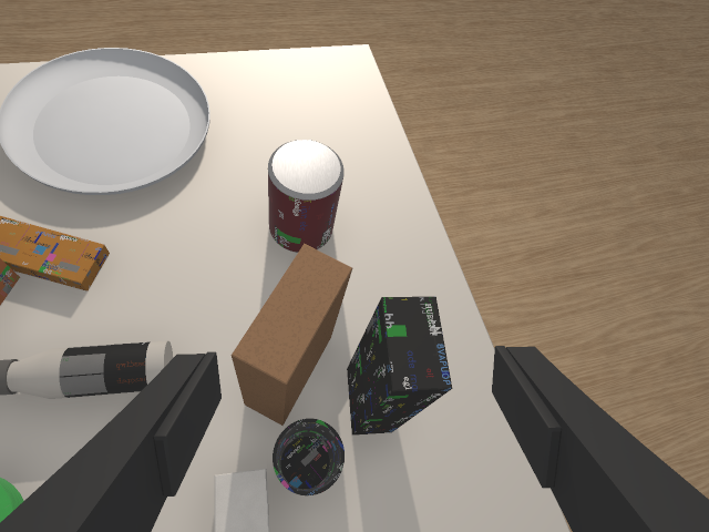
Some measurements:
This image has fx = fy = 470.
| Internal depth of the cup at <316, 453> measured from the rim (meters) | 0.053 |
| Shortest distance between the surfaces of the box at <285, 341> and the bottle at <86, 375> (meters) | 0.068 |
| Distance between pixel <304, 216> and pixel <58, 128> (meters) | 0.339 |
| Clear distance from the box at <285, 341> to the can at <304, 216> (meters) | 0.079 |
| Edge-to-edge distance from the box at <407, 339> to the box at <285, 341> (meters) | 0.029 |
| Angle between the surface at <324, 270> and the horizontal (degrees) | 0 |
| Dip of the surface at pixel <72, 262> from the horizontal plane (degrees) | 0 |
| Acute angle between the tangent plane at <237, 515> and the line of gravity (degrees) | 90 |
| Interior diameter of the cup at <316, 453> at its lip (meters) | 0.052 |
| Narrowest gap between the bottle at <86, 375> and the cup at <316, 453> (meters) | 0.113 |
